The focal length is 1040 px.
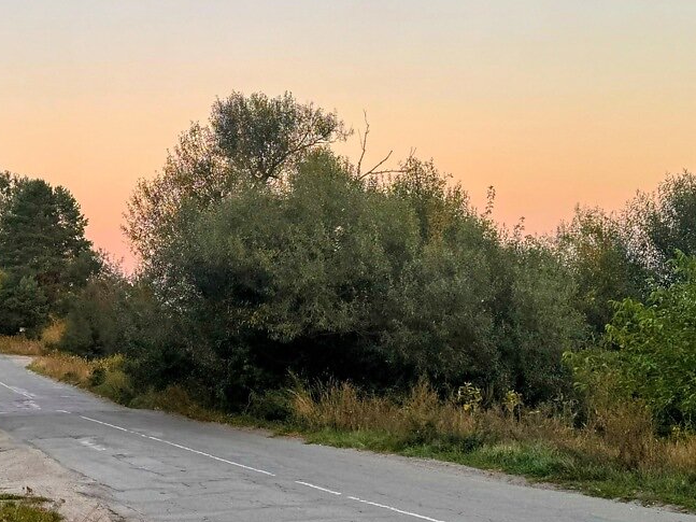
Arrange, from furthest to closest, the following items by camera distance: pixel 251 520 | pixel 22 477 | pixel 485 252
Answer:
pixel 485 252 → pixel 22 477 → pixel 251 520

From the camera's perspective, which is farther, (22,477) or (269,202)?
(269,202)

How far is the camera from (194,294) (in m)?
35.1

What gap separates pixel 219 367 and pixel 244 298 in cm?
276

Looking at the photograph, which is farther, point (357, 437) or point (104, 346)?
point (104, 346)

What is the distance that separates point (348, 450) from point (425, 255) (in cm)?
907

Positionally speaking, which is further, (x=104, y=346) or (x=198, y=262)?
(x=104, y=346)

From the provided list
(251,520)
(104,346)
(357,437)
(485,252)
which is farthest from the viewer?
(104,346)

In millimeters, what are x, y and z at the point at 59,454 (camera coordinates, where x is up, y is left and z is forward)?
(-4334, 6450, 22874)

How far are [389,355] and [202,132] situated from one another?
2804 cm

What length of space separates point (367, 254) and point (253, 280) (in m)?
3.80

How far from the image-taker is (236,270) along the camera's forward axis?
1310 inches

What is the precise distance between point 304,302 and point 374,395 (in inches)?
155

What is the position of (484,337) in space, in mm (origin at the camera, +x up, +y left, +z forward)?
(-2096, -3684, 29701)

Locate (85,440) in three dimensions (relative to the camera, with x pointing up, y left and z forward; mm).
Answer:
(-4599, 6723, 26238)

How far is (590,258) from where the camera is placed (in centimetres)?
4066

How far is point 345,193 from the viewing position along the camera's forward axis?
3465 cm

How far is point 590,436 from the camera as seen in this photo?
1994cm

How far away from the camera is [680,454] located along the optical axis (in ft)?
57.0

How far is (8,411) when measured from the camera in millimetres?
37759

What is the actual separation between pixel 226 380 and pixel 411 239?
25.8 ft

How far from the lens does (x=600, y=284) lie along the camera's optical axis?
39735mm

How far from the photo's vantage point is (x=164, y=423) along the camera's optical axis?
3229 cm
